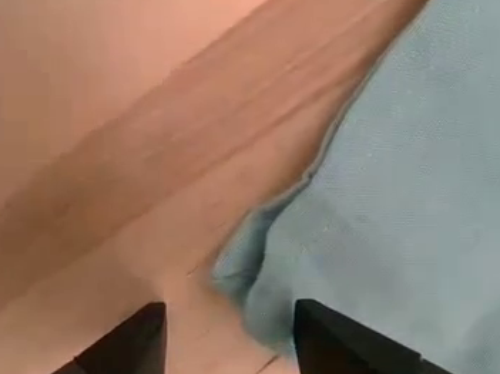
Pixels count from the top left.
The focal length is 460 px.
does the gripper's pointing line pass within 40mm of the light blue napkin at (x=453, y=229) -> Nope.
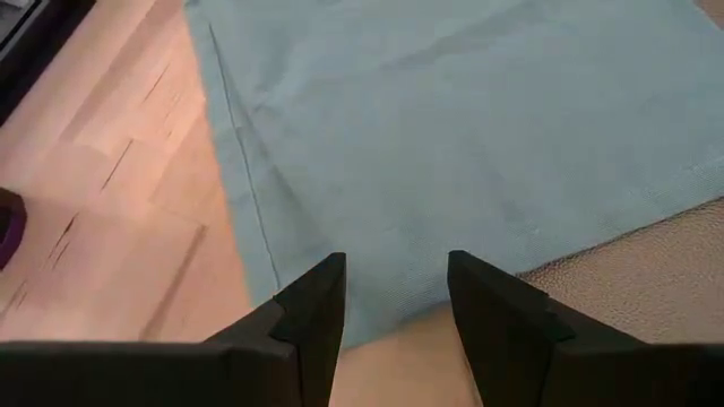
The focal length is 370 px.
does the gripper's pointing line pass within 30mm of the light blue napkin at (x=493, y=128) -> Nope.
